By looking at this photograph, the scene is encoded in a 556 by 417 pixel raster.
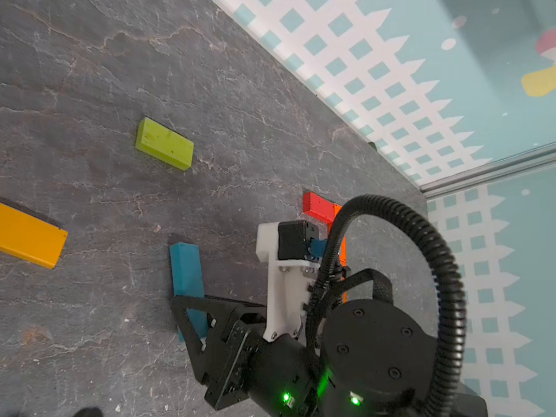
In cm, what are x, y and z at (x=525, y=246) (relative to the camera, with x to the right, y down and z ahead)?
(53.0, 8.1, 80.5)

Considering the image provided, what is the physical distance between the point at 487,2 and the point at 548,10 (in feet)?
0.30

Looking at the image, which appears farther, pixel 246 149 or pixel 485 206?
pixel 485 206

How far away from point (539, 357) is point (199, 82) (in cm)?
79.3

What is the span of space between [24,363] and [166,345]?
11.9 centimetres

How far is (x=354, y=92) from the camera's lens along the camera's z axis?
0.71m

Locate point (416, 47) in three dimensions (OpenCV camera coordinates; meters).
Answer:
(0.226, -0.248, 0.624)

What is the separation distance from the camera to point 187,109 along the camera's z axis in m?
0.42

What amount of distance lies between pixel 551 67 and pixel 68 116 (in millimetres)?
754

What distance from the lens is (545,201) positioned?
81.1cm

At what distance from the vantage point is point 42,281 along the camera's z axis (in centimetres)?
25.9

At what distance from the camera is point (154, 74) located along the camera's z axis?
39.3cm

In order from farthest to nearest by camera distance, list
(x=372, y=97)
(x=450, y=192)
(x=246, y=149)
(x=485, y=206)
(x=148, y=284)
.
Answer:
(x=450, y=192) > (x=485, y=206) > (x=372, y=97) > (x=246, y=149) > (x=148, y=284)

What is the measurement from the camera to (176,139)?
14.70 inches

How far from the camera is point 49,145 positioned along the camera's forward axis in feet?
0.95

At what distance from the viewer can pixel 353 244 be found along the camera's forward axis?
2.052 ft

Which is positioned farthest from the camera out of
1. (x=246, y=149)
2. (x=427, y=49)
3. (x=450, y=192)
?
(x=450, y=192)

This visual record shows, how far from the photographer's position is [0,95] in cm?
27.2

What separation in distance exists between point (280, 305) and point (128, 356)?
0.477 ft

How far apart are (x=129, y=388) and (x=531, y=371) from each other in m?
0.78

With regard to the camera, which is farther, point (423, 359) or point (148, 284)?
point (148, 284)

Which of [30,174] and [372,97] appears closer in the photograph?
[30,174]

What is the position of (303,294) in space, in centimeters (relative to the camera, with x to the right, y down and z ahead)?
(2.0, 6.6, 28.4)
